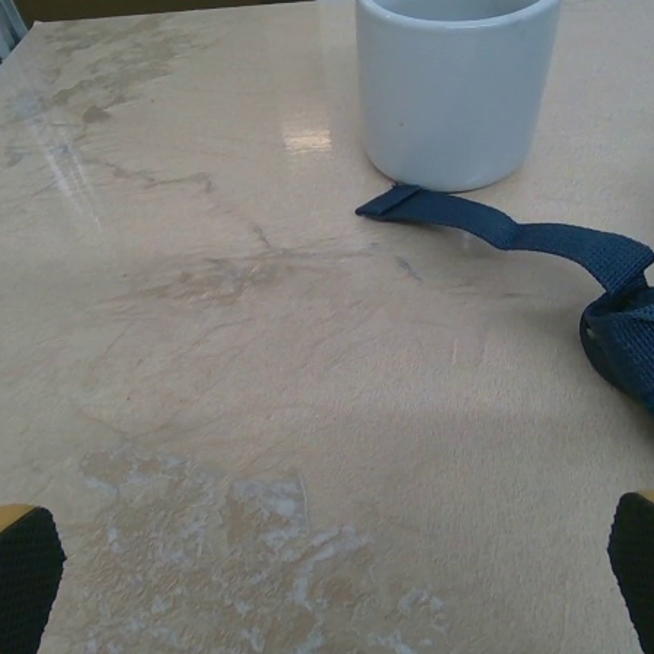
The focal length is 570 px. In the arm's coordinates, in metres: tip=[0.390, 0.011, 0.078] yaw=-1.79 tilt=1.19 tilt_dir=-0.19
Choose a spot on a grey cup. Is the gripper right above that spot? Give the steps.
Grey cup: at (456, 70)
Going straight down, the gripper lands at: (358, 635)
Gap right in the picture ≈ 0.044 m
Gap up in the picture ≈ 0.172 m
Picture right, in the arm's axes = (cos(yaw), sin(yaw)) = (cos(-1.79), sin(-1.79)) = (-0.217, -0.976)
Picture up, in the arm's axes = (-sin(yaw), cos(yaw)) = (0.976, -0.217)
Move = gap right · picture right + gap up · picture up = 0.044 · (-0.217, -0.976) + 0.172 · (0.976, -0.217) = (0.158, -0.080) m
Goal = tip + move = (0.390, 0.011) + (0.158, -0.080) = (0.548, -0.069) m
Distance to move = √(0.158² + (-0.080)²) = 0.177 m
Lined up (within 0.02 m)? 0.177 ≥ 0.02, so no
